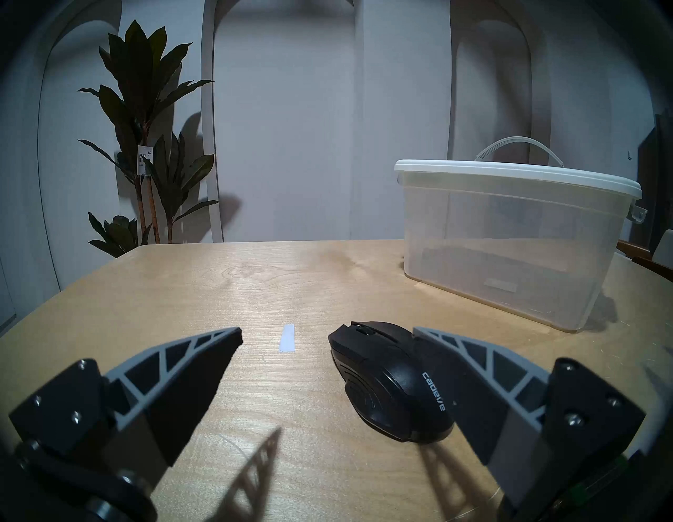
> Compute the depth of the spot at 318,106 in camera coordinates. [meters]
approx. 1.370 m
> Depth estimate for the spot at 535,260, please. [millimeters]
approx. 248 mm
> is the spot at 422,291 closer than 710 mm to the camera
yes
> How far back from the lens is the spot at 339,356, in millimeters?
approx. 193 mm
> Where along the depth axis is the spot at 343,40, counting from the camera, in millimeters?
approx. 1267 mm
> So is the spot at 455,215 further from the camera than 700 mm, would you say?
no
